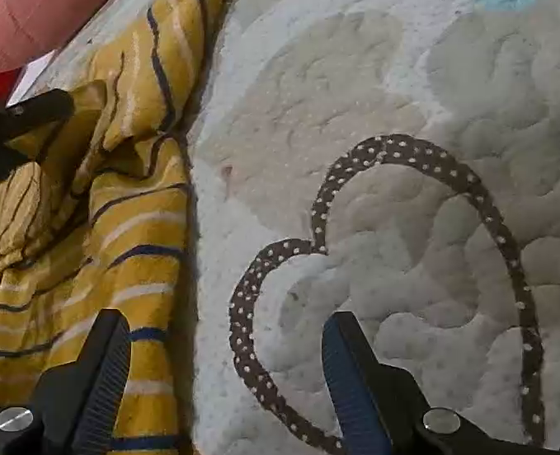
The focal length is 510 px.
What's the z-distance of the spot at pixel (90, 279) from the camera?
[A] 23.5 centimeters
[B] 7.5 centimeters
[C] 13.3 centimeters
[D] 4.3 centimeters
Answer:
[A]
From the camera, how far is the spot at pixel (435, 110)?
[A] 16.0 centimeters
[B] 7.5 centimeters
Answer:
[A]
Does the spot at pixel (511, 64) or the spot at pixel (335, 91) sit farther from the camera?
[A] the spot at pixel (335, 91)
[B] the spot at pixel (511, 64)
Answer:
[A]
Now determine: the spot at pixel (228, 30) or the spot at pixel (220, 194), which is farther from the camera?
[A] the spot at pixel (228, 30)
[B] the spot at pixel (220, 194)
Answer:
[A]
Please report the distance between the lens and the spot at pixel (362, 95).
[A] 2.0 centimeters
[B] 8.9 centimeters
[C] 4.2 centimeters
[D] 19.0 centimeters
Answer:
[D]
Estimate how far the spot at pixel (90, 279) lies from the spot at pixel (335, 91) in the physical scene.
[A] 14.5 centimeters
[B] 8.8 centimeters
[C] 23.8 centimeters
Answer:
[A]
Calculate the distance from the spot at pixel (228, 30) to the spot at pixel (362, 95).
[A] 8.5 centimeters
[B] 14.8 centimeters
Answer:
[B]
